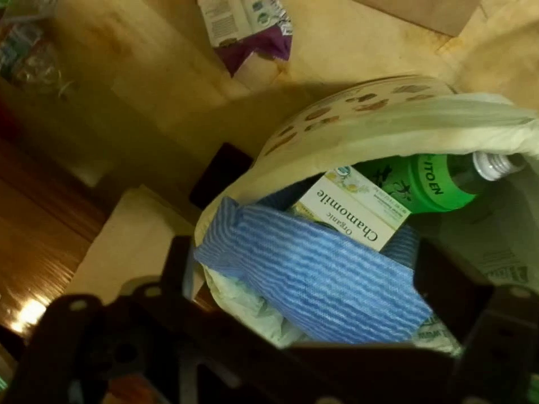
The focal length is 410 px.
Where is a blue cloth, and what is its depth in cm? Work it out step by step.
Location: (311, 271)
Edge pixels: (217, 214), (430, 317)
Apparent size = sqrt((430 - 217)**2 + (317 - 214)**2) = 237 px
Actual size ~ 17.6 cm
Distance = focal length * actual size / apparent size = 410 * 17.6 / 237 = 30.4 cm
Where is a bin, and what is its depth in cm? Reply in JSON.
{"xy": [367, 133], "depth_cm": 28.0}
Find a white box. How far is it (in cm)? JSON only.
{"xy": [350, 209], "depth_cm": 36.0}
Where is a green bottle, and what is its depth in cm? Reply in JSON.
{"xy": [436, 184], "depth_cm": 33.0}
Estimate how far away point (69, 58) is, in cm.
51.5
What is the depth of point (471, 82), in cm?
43.0
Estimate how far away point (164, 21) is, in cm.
46.9
